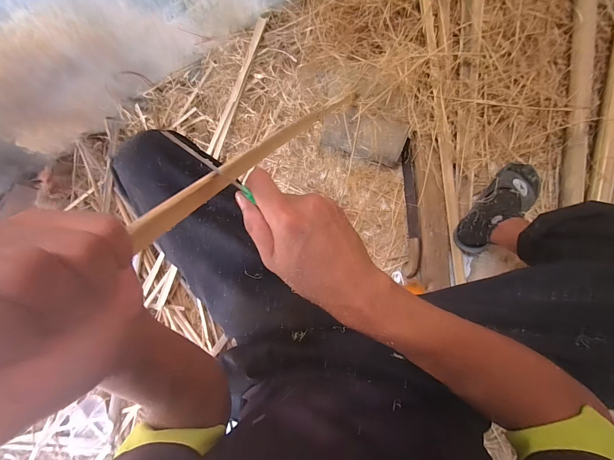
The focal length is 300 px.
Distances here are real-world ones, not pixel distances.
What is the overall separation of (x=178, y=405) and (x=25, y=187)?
108.3cm

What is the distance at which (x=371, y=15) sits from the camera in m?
0.750

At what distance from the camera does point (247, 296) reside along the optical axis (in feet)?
1.288

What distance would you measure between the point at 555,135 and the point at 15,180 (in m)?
1.538

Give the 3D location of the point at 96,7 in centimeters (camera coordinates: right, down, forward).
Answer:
(-43.5, -46.1, 61.5)

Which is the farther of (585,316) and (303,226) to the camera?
(585,316)

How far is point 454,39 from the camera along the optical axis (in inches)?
28.60

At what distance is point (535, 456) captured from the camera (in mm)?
215

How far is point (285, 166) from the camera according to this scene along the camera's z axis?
2.663 feet

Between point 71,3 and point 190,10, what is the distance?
239 mm

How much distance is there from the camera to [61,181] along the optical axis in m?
0.909

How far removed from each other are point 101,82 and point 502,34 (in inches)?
40.07

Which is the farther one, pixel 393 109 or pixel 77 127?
pixel 77 127

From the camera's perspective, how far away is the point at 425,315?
0.785 feet

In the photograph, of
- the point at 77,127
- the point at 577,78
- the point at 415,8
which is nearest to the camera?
the point at 577,78

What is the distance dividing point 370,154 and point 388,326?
1.846 ft

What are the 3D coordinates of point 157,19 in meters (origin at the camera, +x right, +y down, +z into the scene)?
(-0.354, -0.501, 0.706)

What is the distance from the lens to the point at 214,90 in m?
0.865

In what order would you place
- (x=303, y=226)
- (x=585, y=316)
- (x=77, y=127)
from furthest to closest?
(x=77, y=127) → (x=585, y=316) → (x=303, y=226)

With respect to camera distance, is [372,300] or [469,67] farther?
[469,67]

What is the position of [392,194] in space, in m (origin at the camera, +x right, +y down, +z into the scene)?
(0.220, -0.091, 0.761)

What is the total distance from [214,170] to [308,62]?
2.325 feet

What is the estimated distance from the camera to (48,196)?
0.859 m
